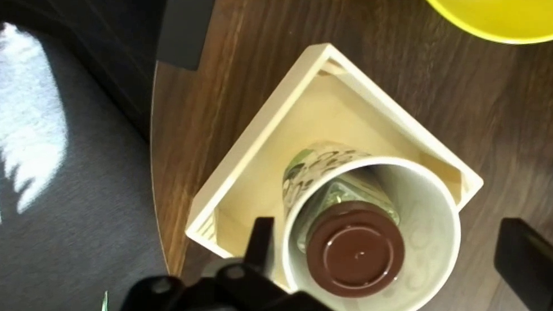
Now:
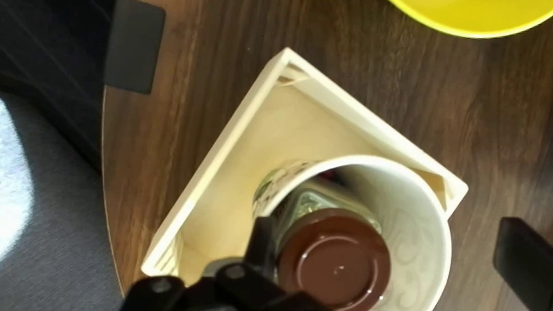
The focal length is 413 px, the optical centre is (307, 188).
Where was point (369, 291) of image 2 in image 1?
[385, 273]
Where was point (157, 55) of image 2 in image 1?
[206, 34]
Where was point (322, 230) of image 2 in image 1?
[347, 221]
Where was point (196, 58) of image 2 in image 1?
[241, 39]
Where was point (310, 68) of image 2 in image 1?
[348, 64]
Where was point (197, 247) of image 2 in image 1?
[233, 215]
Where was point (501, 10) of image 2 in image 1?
[538, 12]
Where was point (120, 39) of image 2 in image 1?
[172, 18]
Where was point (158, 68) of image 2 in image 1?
[205, 47]
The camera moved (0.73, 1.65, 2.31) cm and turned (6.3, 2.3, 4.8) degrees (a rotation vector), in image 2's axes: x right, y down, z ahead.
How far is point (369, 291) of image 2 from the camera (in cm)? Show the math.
Same point in image 1: (385, 273)
Lens distortion: small
Without the rotation = (385, 273) rotated by (-6.3, -2.3, -4.8) degrees = (379, 314)
Shift in y = 314 - 291 = 23 px
Pixels from centre = 314 - 188 = 126 px
Depth = (focal length * move down - pixels from centre * move ahead) / shift = (413 * 1.65 - 126 * 2.31) / 23 = (681.45 - 291.06) / 23 = 390.39 / 23 = 17.0 cm
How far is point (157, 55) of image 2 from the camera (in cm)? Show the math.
Same point in image 1: (206, 34)
Lens distortion: small
Without the rotation = (206, 34) rotated by (-6.3, -2.3, -4.8) degrees = (181, 92)
Shift in y = 92 - 55 = 37 px
Pixels from centre = 92 - 188 = -96 px
Depth = (focal length * move down - pixels from centre * move ahead) / shift = (413 * 1.65 - (-96) * 2.31) / 37 = (681.45 - (-221.76)) / 37 = 903.21 / 37 = 24.4 cm
